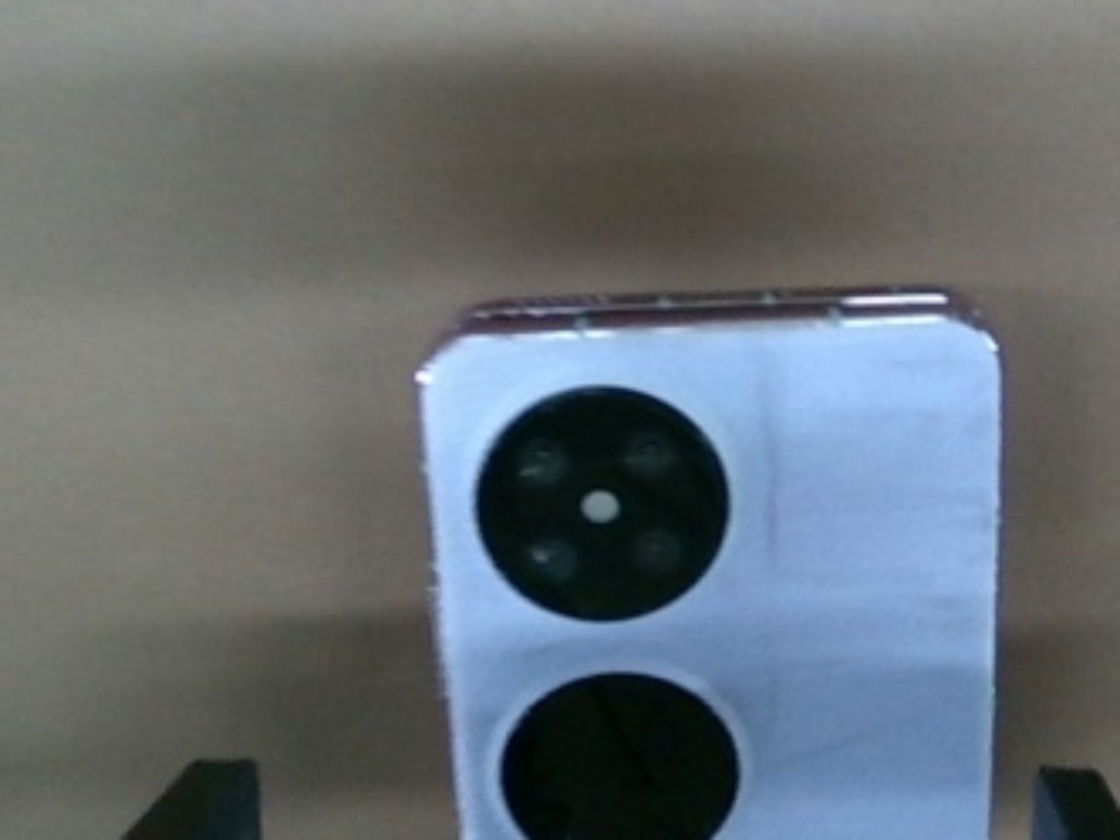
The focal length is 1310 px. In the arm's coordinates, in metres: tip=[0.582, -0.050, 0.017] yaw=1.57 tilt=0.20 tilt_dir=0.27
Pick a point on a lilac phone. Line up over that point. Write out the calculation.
Lilac phone: pixel (720, 592)
Going straight down, the gripper lands at: (650, 750)
Error right in the image ≈ 0.010 m
Error up in the image ≈ 0.022 m
Image right, in the arm's axes = (cos(yaw), sin(yaw)) = (cos(1.57), sin(1.57)) = (0.001, 1.000)
Image up, in the arm's axes = (-sin(yaw), cos(yaw)) = (-1.000, 0.001)
Move = error right × image right + error up × image up = 0.010 × (0.001, 1.000) + 0.022 × (-1.000, 0.001) = (-0.022, 0.010) m
New position = tip + move = (0.582, -0.050) + (-0.022, 0.010) = (0.560, -0.040) m
Length of the move = √((-0.022)² + 0.010²) = 0.024 m
Lined up before the move (within 0.02 m)? 0.024 ≥ 0.02, so no
